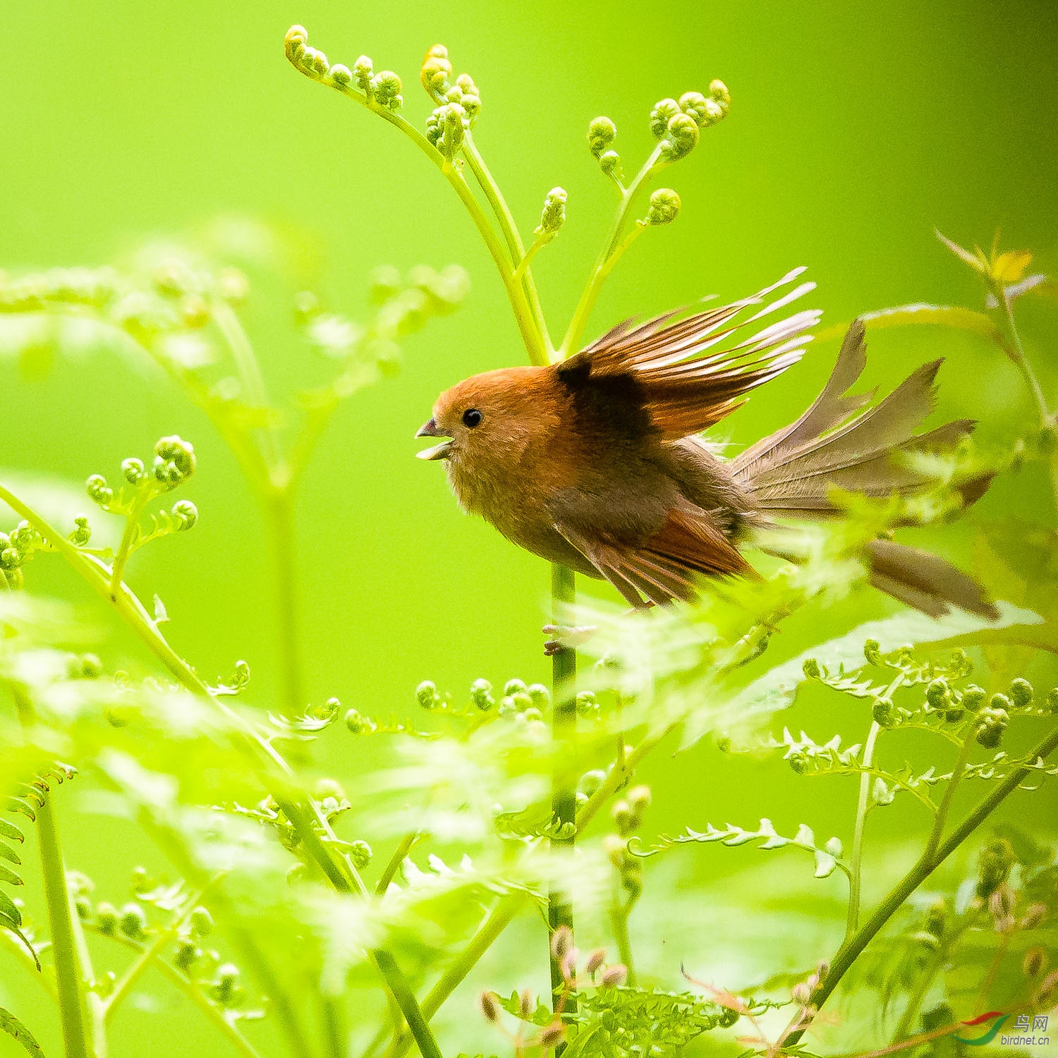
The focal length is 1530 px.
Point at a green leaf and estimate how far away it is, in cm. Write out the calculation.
Position in the image: (890, 637)
Endpoints: (734, 700), (1036, 615)
Span in pixels = √((1036 − 734)² + (700 − 615)²) = 314 px
Real span ≈ 6.3 cm
Distance = focal length × real span / span in pixels = 1530 × 6.3 / 314 = 30.7 cm
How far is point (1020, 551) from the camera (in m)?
0.295
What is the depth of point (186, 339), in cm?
36.2
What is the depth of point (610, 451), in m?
0.350
